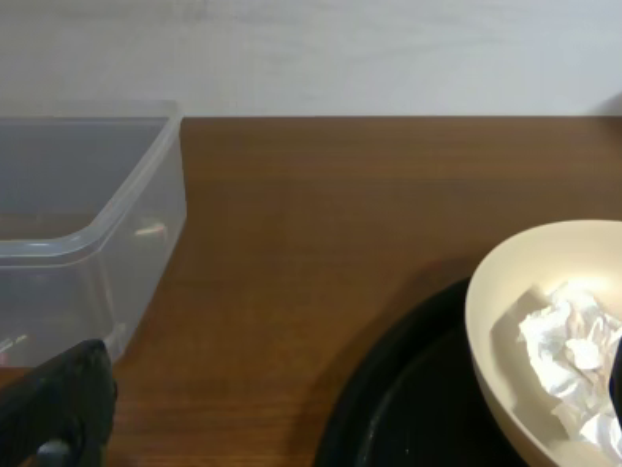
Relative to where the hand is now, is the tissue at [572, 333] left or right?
Confirmed: right.

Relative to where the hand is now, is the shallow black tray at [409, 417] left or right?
Confirmed: right.

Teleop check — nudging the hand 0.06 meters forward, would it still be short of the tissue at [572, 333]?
yep

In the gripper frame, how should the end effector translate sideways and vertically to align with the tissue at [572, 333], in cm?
The gripper should go 11.5 centimeters right and 12.8 centimeters down.

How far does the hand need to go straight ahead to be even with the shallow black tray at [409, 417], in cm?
11.9 centimeters in the pointing direction.

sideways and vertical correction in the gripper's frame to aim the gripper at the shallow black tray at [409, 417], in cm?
You'd move 2.3 centimeters right and 15.9 centimeters down.

